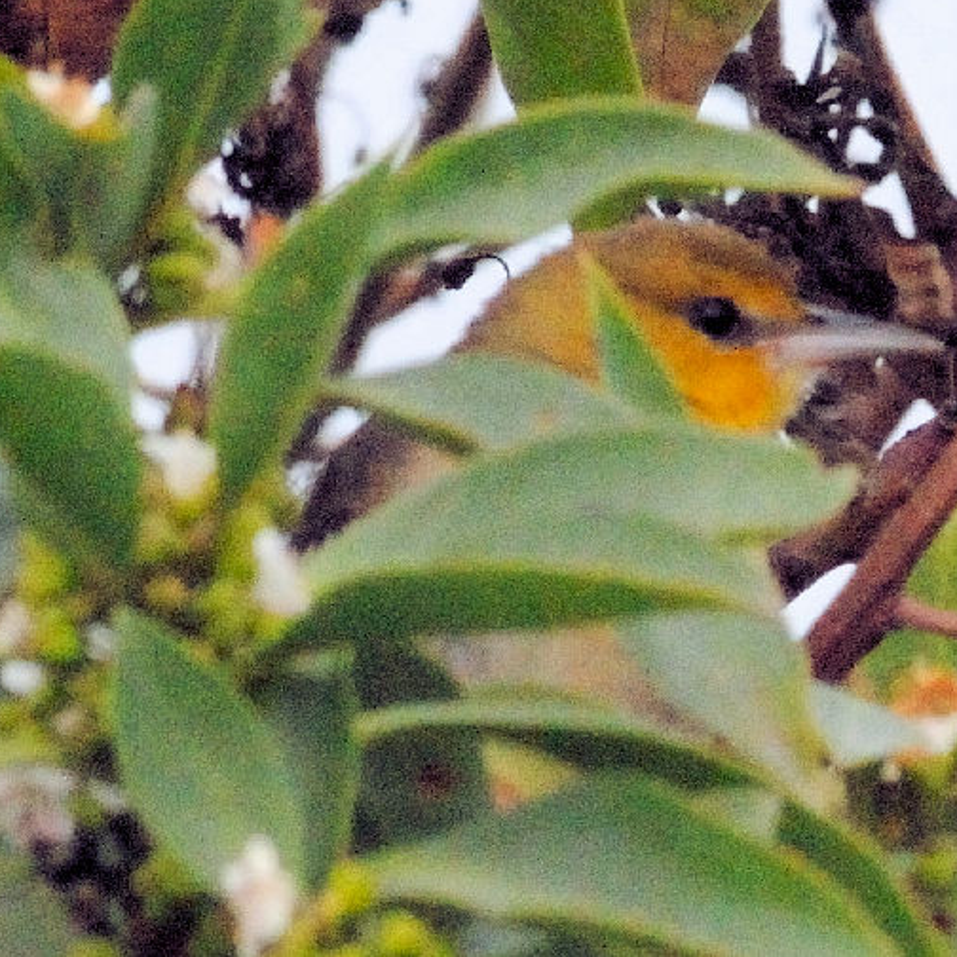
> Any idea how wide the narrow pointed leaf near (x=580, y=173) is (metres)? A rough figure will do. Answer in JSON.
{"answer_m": 0.01}
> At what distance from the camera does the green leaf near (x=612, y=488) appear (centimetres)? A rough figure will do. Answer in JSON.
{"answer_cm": 32}
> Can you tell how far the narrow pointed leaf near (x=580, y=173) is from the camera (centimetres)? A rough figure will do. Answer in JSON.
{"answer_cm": 33}
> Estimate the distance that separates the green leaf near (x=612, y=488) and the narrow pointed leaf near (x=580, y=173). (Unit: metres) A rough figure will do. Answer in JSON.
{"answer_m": 0.04}
